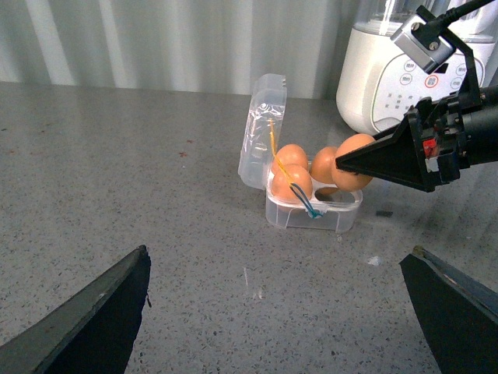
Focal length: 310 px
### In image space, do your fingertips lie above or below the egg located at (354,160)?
Below.

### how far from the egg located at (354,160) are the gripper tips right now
8.2 in.

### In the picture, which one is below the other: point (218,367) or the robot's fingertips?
Point (218,367).

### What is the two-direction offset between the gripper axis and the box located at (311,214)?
Right: 2.1 in, then down: 4.1 in.

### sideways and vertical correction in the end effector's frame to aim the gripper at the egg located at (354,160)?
Right: 3.5 in, then down: 1.9 in.

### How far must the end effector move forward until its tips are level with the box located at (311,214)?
7.0 in.

